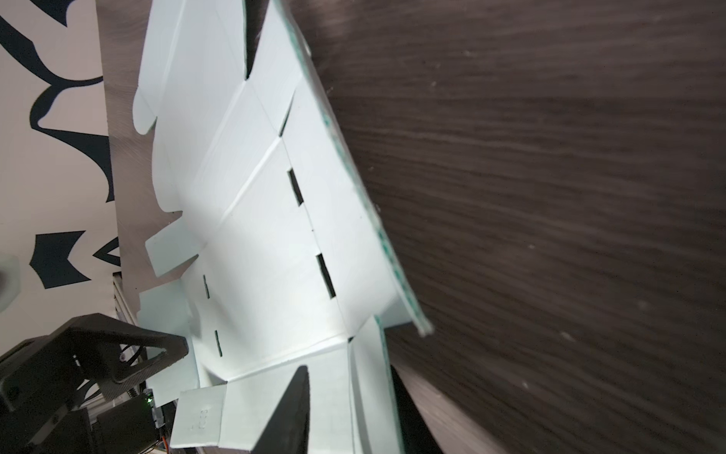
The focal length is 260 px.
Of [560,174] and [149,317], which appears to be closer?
[560,174]

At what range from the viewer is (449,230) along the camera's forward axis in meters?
0.090

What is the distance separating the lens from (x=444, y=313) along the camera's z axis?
9.4cm

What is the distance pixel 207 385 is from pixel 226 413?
60 millimetres

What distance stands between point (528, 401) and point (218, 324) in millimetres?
207

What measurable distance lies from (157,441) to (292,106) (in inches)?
17.44

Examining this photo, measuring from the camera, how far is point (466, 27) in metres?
0.081

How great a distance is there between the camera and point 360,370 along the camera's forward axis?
10.2 cm

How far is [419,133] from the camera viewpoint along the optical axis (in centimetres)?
9.2

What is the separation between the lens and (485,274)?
0.085m

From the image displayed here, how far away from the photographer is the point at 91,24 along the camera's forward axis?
15.30 inches

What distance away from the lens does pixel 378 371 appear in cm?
8.9

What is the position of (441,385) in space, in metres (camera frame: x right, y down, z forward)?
(0.029, 0.055, 0.097)

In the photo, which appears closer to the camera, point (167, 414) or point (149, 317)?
point (149, 317)

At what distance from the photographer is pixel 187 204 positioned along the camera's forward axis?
0.211m

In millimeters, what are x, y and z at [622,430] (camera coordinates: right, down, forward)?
(66, 48, 70)

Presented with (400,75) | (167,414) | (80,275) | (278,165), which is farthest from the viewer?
(80,275)

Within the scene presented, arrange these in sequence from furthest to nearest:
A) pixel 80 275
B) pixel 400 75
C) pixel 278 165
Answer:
pixel 80 275, pixel 278 165, pixel 400 75

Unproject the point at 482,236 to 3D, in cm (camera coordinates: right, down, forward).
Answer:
(3.7, 0.3, 8.4)

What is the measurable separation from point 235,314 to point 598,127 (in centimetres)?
20.3

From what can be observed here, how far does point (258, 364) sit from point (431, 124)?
16.7 cm
